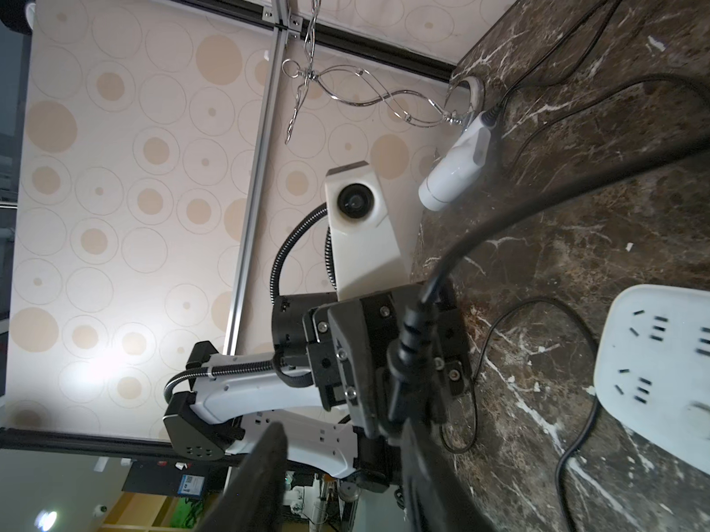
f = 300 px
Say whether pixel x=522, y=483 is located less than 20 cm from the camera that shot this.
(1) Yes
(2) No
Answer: 2
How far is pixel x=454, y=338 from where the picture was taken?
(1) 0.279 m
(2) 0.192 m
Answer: 2
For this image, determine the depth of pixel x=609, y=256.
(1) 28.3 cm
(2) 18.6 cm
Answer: 1
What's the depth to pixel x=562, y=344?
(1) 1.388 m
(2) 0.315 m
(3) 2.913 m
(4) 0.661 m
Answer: 2
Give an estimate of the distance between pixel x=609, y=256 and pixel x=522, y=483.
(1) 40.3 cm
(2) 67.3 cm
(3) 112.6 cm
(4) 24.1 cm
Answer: 4
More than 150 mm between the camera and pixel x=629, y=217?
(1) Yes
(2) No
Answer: 1
